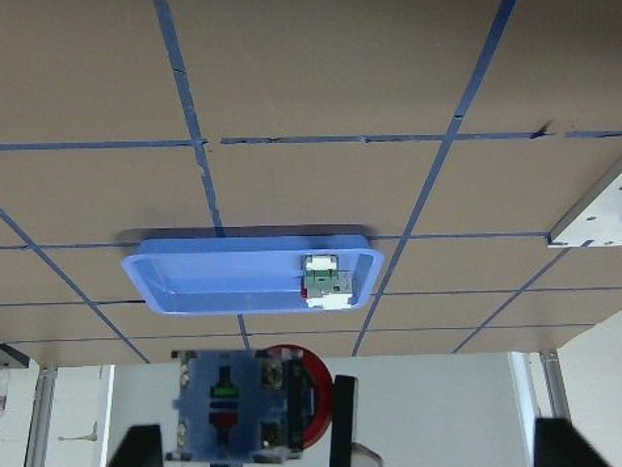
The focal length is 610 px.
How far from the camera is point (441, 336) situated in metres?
1.31

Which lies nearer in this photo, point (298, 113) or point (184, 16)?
point (184, 16)

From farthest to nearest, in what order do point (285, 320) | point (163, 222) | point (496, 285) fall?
point (285, 320)
point (496, 285)
point (163, 222)

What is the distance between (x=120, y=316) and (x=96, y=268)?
24.9 centimetres

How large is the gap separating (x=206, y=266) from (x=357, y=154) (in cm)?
34.9

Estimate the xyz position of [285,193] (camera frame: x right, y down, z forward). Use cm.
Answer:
(-2.8, -4.4, 66.7)

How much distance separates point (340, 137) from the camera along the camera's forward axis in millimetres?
567

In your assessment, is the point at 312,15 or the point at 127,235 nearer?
the point at 312,15

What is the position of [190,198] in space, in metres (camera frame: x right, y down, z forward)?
(-0.132, -0.038, 0.666)

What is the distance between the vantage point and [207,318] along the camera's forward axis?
110.1 cm

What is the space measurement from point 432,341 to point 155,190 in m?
0.87

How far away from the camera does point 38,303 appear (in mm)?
984

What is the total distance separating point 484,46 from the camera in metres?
0.46

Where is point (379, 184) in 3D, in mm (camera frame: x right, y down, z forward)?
(75, -54, 658)

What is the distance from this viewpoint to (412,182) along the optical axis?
658 millimetres

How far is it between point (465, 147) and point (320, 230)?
0.761 feet

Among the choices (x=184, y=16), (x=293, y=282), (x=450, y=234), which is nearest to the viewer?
(x=184, y=16)

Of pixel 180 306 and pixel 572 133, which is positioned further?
pixel 180 306

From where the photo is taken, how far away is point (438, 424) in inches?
82.80

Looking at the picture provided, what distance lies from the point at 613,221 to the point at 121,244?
2.028 feet

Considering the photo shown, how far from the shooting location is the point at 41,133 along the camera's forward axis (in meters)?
0.54

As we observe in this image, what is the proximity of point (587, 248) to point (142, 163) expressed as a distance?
0.63 m

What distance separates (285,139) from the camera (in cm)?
56.7
